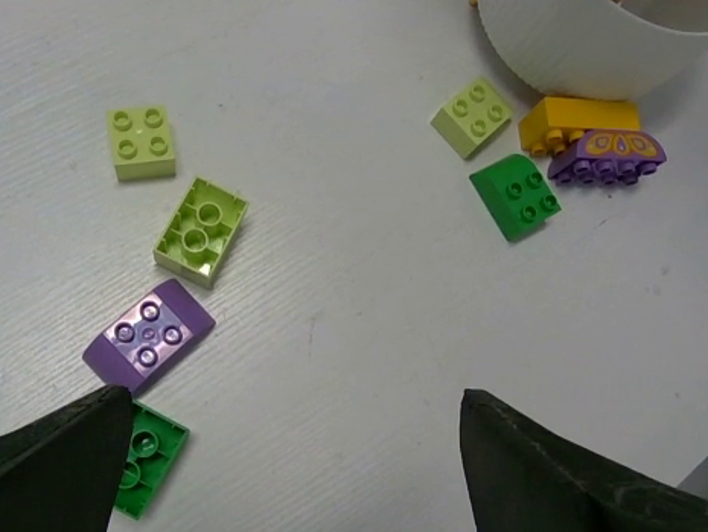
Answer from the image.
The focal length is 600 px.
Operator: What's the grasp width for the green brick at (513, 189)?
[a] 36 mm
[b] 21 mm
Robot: [a] 36 mm
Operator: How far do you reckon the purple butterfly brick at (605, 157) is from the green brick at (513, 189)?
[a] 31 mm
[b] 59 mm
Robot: [b] 59 mm
